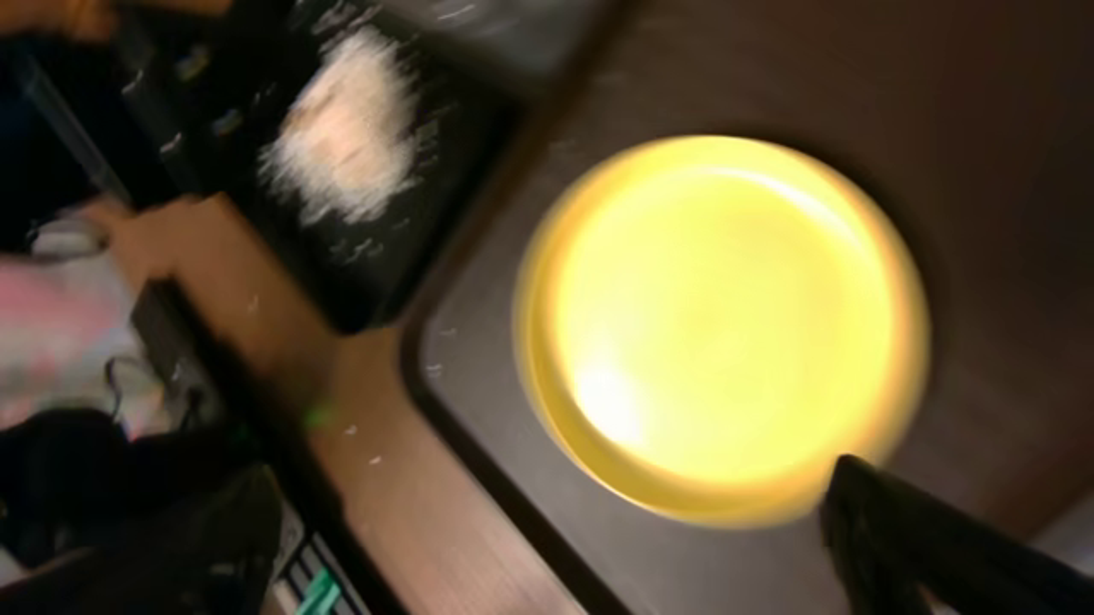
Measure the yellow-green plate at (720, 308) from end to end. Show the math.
True span ≈ 20.0 cm
Opposite edges: (515, 331), (927, 331)
Span in the image = 927 - 515 = 412 px
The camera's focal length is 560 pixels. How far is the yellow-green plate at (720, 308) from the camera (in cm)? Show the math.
Distance = focal length * true span / span in the image = 560 * 20.0 / 412 = 27.2 cm
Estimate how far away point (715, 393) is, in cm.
28.1
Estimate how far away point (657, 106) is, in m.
0.30
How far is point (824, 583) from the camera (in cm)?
25.6
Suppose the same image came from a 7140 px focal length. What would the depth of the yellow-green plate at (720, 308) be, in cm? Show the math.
Distance = focal length * true span / span in the image = 7140 * 20.0 / 412 = 346.6 cm
